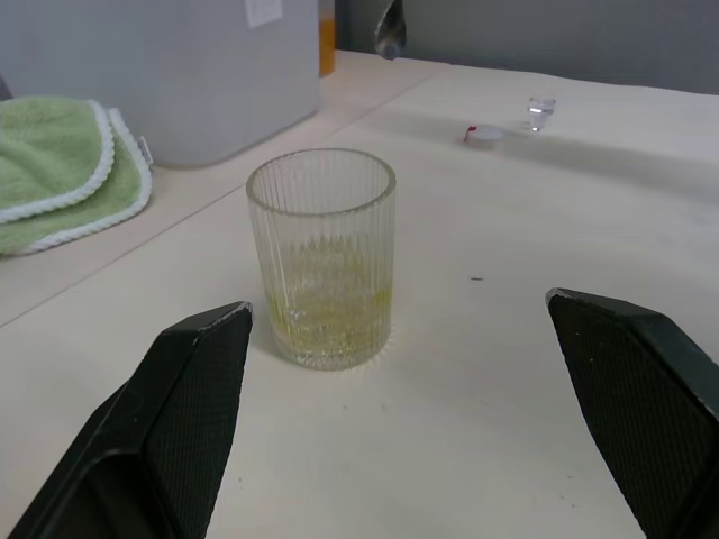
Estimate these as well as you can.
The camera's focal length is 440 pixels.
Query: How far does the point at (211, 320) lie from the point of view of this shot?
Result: Its depth is about 81 millimeters.
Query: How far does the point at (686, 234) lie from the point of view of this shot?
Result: Its depth is about 322 millimeters.
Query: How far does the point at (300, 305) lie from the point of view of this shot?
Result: Its depth is about 221 millimeters.
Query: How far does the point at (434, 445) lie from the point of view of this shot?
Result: Its depth is about 198 millimeters.
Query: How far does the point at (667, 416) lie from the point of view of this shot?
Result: Its depth is about 64 millimeters.
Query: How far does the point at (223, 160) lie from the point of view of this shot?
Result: Its depth is about 432 millimeters.
